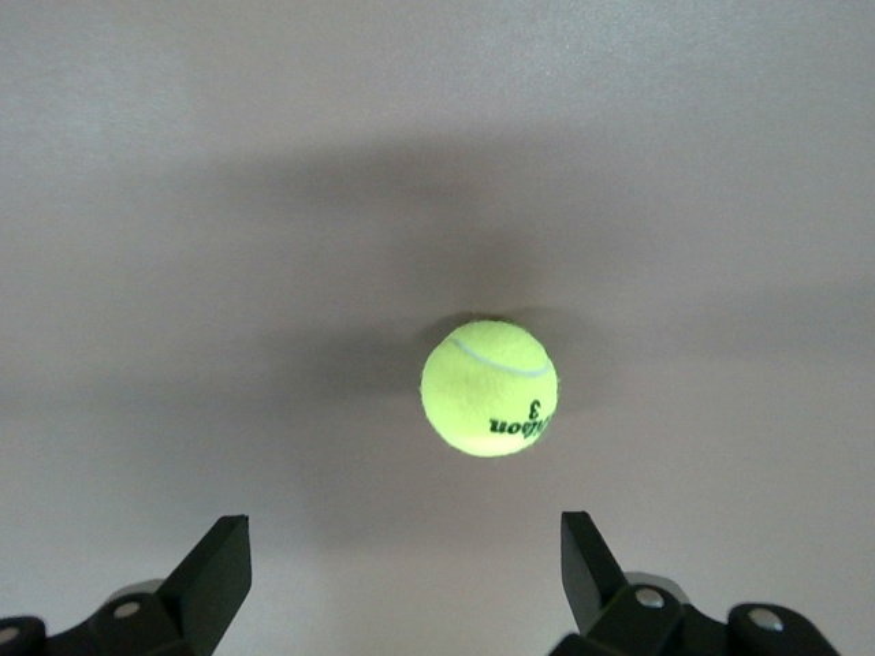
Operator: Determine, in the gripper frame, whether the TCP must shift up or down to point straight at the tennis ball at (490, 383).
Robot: It's up in the gripper's frame.
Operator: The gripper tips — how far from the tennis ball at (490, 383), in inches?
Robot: It's 3.6 inches.
